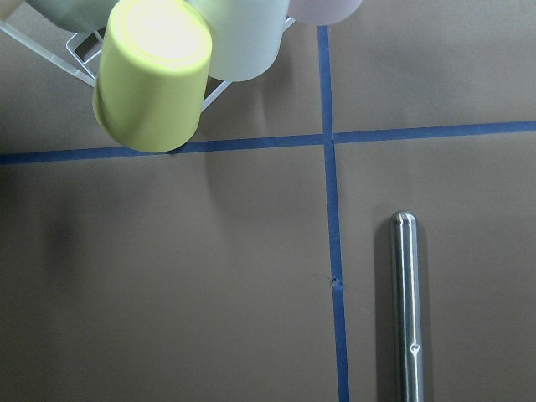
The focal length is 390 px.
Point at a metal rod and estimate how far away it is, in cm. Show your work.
Pixel: (404, 239)
Opposite edges: (397, 307), (420, 306)
Size in the image = √((420 - 397)² + (307 - 306)²) = 23 px
Real size ≈ 1.9 cm
Depth = focal length · real size / size in the image = 390 · 1.9 / 23 = 32.2 cm
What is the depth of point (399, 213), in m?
0.35
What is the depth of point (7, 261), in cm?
36.9
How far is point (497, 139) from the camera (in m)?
0.36
